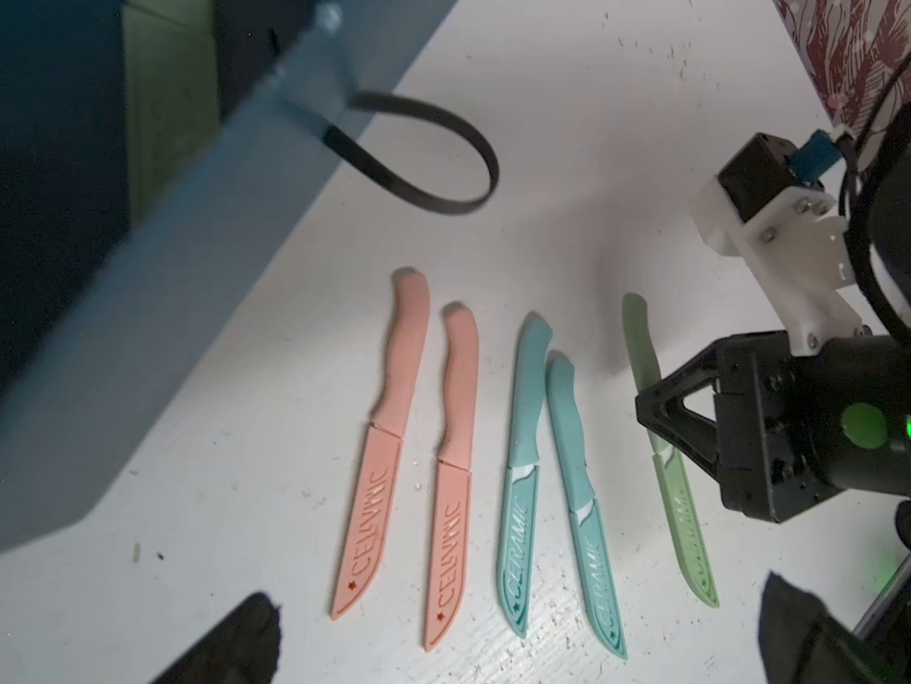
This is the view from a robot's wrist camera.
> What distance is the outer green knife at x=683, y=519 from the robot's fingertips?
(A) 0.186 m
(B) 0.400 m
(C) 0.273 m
A
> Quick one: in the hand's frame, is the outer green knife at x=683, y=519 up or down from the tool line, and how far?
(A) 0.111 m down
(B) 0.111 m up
A
